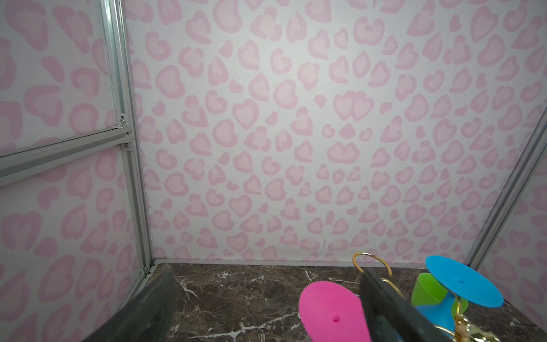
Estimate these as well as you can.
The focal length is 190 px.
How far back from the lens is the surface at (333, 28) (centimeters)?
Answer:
Approx. 48.2 cm
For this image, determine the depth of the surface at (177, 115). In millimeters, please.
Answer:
Approx. 512 mm
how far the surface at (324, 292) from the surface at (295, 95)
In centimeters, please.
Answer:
Approx. 44.5 cm
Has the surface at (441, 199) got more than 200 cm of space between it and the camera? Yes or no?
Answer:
No
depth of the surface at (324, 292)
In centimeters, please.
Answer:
Approx. 21.9 cm
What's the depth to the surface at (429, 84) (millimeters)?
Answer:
Approx. 540 mm
